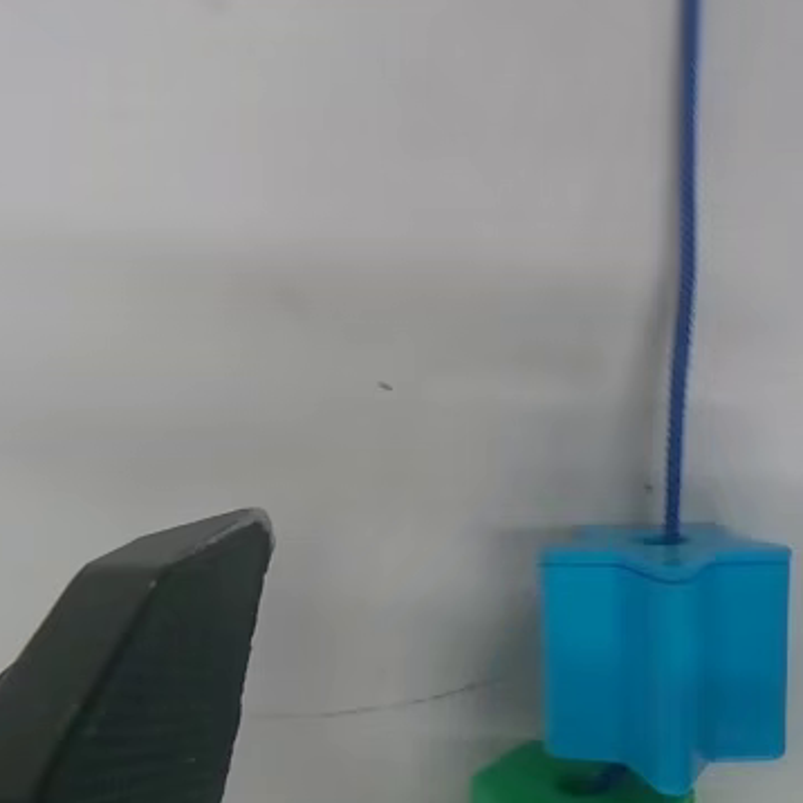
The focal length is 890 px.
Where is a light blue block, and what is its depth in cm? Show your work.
Pixel: (667, 638)
Endpoints: (665, 546), (665, 792)
Size in pixels = 792 - 546 = 246 px
Real size ≈ 3.0 cm
Distance = focal length * real size / size in pixels = 890 * 3.0 / 246 = 10.9 cm
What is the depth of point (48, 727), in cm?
6.0
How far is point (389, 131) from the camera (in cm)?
13.0
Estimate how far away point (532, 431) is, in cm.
13.4
